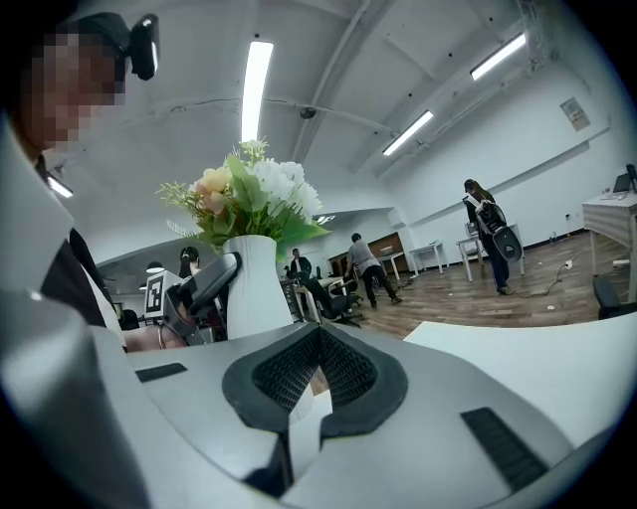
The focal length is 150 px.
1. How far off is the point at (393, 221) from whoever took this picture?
395.1 cm.
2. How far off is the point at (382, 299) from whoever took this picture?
284.3 cm.
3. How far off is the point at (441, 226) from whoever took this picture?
300.2 cm.
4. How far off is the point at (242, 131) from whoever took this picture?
129.7 cm.
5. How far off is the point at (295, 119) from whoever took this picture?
181.7 cm.
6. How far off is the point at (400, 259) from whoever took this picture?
412.4 cm.
